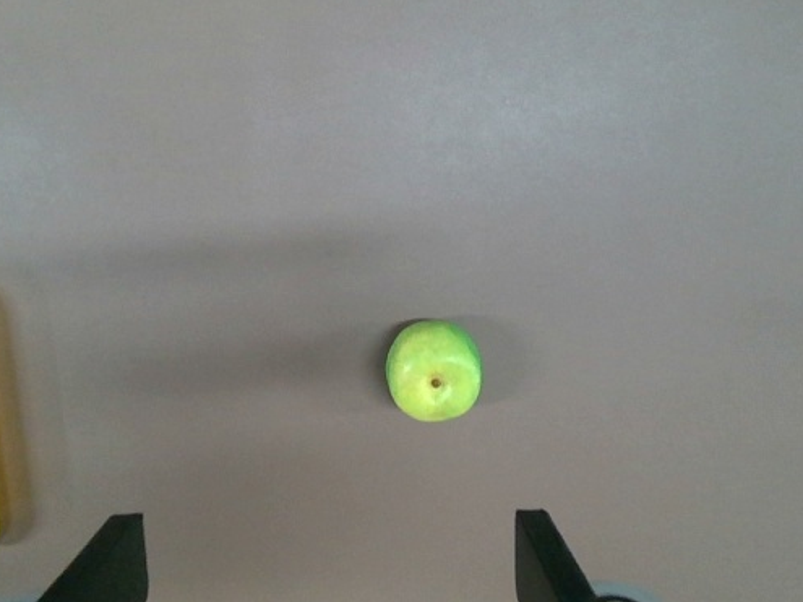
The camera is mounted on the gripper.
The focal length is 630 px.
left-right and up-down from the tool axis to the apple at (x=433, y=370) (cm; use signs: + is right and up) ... 6.3, -3.8
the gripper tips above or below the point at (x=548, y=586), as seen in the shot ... above
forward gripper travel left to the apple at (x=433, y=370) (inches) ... 12.9
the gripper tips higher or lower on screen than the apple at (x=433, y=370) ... lower
